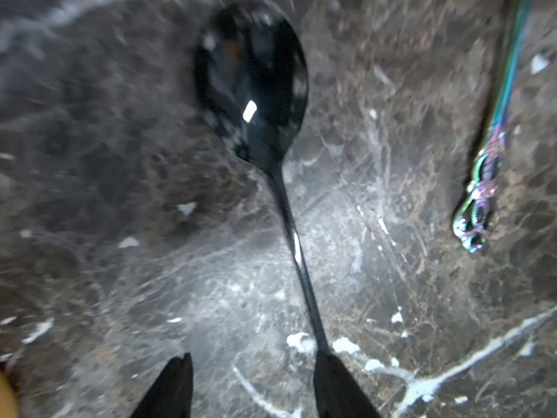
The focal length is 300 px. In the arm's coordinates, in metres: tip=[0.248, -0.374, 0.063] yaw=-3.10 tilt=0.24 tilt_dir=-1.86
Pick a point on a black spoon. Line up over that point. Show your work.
Black spoon: pixel (245, 114)
Spot straight below the gripper: (241, 290)
Error right in the picture ≈ 0.002 m
Error up in the picture ≈ 0.073 m
Picture right, in the arm's axes = (cos(yaw), sin(yaw)) = (cos(-3.10), sin(-3.10)) = (-0.999, -0.042)
Picture up, in the arm's axes = (-sin(yaw), cos(yaw)) = (0.042, -0.999)
Move = error right × picture right + error up × picture up = 0.002 × (-0.999, -0.042) + 0.073 × (0.042, -0.999) = (0.001, -0.073) m
Goal = tip + move = (0.248, -0.374) + (0.001, -0.073) = (0.249, -0.447) m
Distance to move = √(0.001² + (-0.073)²) = 0.073 m
Lined up already (within 0.02 m)? 0.073 ≥ 0.02, so no
